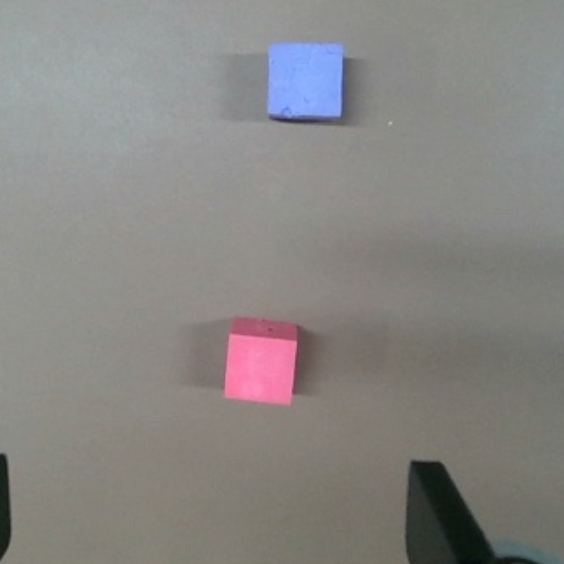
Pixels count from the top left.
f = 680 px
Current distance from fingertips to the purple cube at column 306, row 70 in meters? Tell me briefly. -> The purple cube at column 306, row 70 is 0.446 metres away.
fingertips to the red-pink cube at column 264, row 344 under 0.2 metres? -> No.
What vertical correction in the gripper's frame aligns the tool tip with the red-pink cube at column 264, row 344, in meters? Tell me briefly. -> The gripper should go 0.064 metres down.
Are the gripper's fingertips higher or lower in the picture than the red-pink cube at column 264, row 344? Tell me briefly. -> The gripper's fingertips are lower in the picture.
